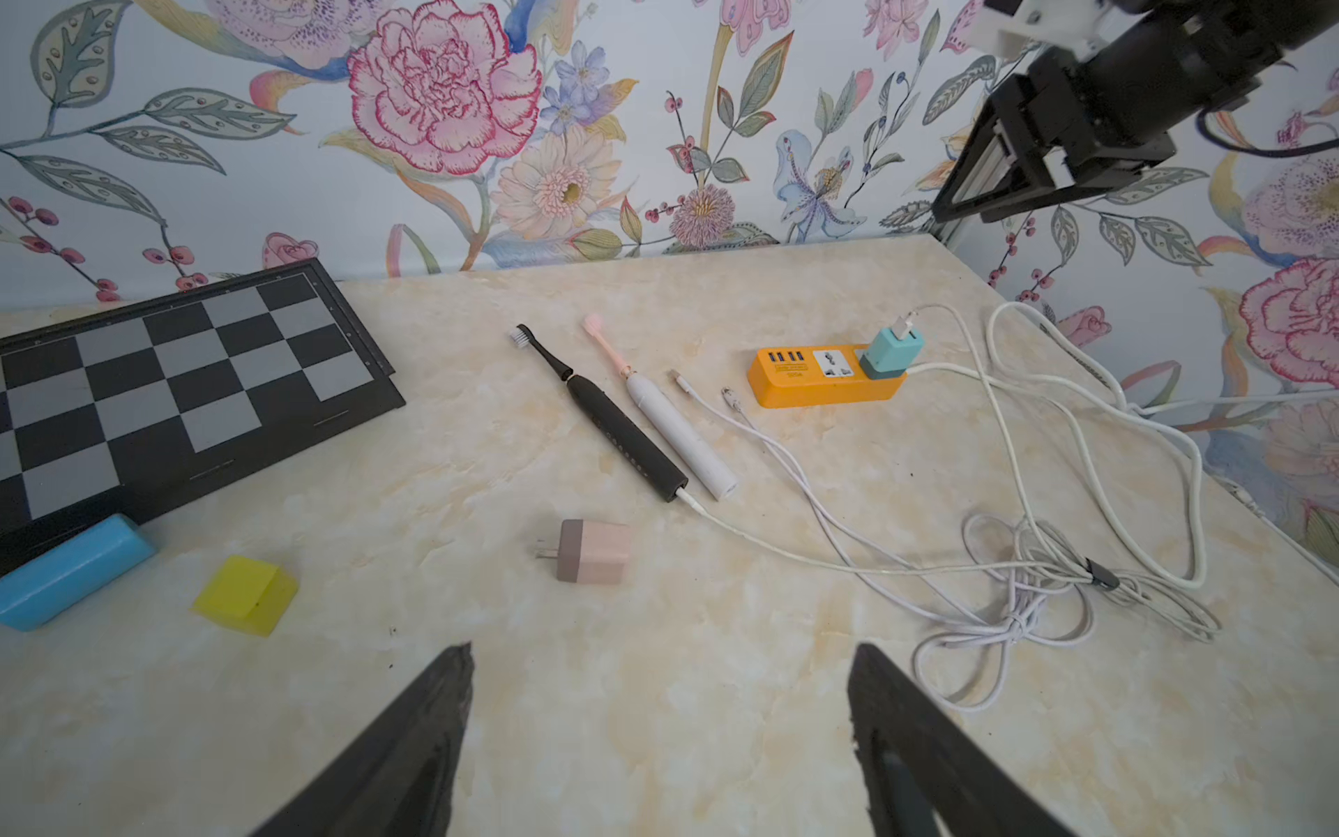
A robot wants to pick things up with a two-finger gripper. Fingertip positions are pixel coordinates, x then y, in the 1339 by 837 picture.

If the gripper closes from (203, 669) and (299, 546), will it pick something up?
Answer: Yes

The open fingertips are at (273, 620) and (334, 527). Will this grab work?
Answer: No

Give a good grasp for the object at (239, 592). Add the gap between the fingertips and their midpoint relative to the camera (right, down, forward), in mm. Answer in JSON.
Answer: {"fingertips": [[217, 658], [289, 555]], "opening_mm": 57, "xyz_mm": [-239, 107, 276]}

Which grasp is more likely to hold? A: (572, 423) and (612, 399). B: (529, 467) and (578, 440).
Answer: A

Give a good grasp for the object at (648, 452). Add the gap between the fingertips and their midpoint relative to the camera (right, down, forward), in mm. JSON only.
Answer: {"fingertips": [[579, 439], [622, 403]], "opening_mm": 54, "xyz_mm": [-53, 10, 407]}

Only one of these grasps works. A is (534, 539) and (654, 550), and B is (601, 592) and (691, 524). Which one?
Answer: A

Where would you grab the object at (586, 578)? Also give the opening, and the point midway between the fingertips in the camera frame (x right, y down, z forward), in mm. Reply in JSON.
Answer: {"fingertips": [[554, 526], [633, 597]], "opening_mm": 72, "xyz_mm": [-49, 98, 324]}

